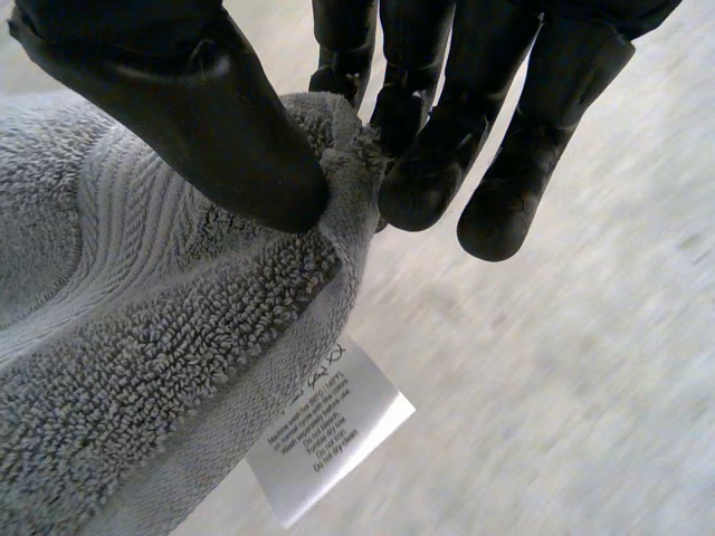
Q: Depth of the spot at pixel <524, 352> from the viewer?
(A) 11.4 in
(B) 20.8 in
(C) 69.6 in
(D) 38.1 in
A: B
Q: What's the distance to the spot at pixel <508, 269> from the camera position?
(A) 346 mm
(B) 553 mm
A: B
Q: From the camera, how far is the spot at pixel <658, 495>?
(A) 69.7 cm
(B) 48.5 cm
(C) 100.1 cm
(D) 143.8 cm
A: B
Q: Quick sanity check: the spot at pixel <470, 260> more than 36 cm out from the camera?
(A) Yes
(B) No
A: A
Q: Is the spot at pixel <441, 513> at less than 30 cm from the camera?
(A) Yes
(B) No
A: B
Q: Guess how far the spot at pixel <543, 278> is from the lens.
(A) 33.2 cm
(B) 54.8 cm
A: B
